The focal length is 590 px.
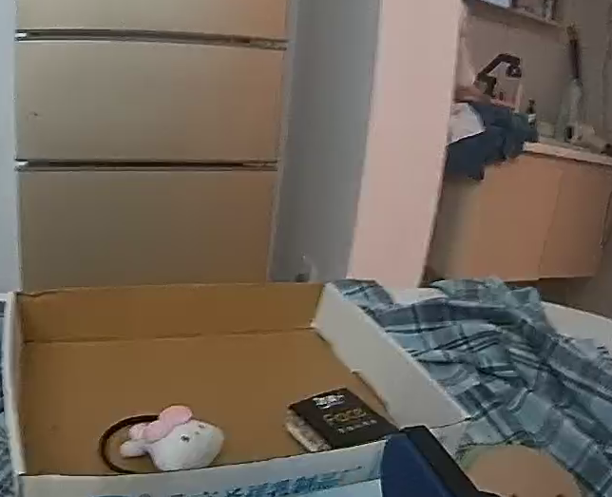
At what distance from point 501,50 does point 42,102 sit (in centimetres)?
159.8

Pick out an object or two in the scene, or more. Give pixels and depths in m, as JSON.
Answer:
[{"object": "open cardboard box", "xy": [370, 356], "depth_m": 0.403}, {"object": "small plush toy", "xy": [177, 439], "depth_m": 0.272}]

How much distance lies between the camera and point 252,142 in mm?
1158

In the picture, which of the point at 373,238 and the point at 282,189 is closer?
the point at 373,238

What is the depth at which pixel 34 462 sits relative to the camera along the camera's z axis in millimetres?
263

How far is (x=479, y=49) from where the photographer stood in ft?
6.204

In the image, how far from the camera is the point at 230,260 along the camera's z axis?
1.225 m

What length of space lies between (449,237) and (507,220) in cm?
18.2

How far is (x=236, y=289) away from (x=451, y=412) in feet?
0.604

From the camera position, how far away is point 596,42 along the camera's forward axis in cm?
196.2

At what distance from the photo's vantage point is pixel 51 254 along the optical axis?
1.062 meters

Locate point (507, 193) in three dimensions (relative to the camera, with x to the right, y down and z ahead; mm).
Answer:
(571, -150, 1559)

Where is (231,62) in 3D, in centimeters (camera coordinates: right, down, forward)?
(-13.2, -35.9, 108.6)

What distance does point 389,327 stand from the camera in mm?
492

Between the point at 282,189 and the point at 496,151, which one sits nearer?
the point at 496,151

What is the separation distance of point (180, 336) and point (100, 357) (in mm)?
65

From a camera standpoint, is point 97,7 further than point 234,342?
Yes

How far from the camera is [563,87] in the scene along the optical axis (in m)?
2.109
